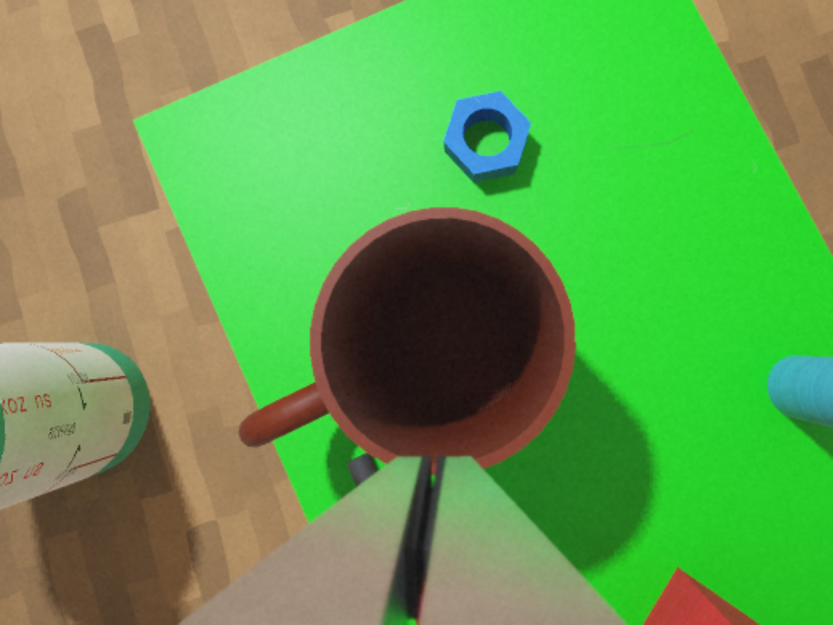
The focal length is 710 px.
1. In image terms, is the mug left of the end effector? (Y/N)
Y
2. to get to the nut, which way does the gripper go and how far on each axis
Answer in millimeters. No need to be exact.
Along the gripper's own axes, the nut is offset from the fingertips by 9 mm to the right, 53 mm up and 200 mm forward.
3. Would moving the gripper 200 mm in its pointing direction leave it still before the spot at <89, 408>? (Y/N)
N
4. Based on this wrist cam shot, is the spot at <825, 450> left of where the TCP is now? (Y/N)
N
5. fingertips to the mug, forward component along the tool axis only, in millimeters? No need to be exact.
To be level with the mug, the gripper must still advance 173 mm.
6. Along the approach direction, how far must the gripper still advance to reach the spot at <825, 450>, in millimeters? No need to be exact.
Projected onto the approach axis, the distance from the fingertips to the spot at <825, 450> comes to 168 mm.
